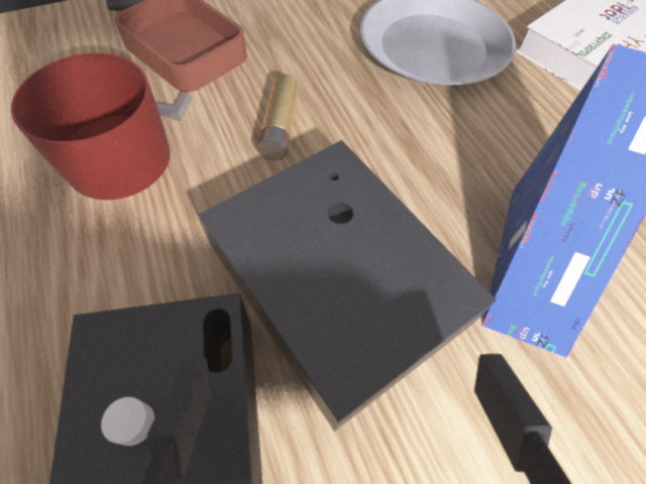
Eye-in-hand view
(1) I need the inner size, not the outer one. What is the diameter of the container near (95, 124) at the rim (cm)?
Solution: 8
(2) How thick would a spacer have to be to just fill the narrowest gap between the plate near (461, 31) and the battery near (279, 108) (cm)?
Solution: 7
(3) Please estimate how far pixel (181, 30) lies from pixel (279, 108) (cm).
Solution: 15
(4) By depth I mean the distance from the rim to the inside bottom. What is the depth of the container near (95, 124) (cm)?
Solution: 5
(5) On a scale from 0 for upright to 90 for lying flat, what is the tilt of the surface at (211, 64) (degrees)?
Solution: 0
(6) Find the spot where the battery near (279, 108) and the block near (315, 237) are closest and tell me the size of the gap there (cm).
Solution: 3
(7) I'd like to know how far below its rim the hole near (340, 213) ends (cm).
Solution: 1
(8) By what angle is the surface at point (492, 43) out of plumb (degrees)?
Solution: 57
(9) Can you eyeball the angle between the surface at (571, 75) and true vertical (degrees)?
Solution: 1
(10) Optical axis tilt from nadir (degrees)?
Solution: 30
